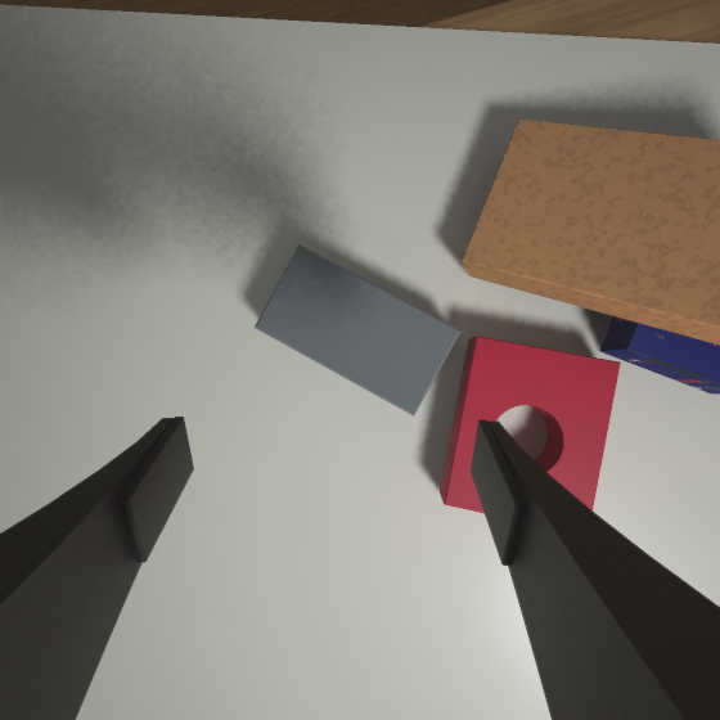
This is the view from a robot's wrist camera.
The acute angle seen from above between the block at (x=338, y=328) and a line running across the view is 29 deg.
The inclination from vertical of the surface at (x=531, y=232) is 70 deg.
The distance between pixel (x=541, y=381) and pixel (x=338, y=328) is 8 centimetres.
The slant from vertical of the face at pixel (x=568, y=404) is 90 deg.
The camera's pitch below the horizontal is 85 deg.
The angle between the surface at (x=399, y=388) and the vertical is 90 deg.
